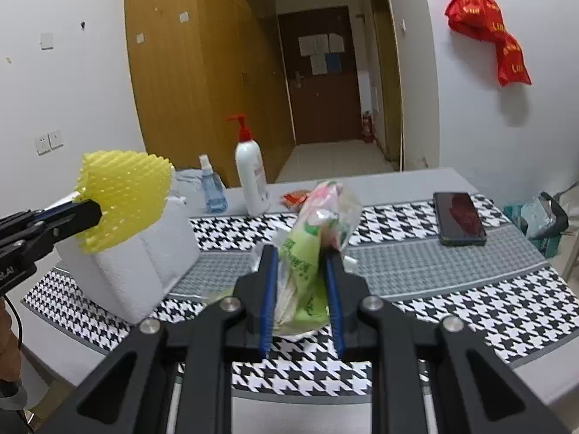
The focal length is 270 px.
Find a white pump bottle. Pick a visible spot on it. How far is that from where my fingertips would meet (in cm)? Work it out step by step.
Where the fingertips would meet: pixel (302, 257), depth ≈ 12.9 cm
White pump bottle: pixel (252, 179), depth ≈ 50.0 cm
Forward = object depth - fingertip depth = 50.0 - 12.9 = 37.1 cm
Right of the fingertips ≈ -9.1 cm
Down from the fingertips ≈ -4.4 cm
Straight-line distance = √(forward² + right² + down²) = √(37.1² + (-9.1)² + (-4.4)²) = 38.5 cm
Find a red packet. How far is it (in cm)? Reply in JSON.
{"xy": [295, 198], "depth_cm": 53.3}
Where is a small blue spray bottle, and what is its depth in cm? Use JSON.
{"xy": [212, 190], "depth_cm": 55.6}
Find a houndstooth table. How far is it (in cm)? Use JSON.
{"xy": [453, 306], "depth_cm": 24.6}
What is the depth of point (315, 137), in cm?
406.1
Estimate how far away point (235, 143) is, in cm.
183.8
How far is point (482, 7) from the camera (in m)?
0.862
